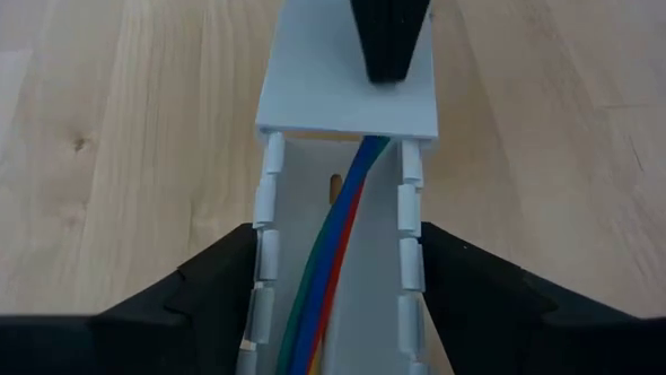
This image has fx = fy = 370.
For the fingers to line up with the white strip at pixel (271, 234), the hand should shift 0.8 inches to the left.
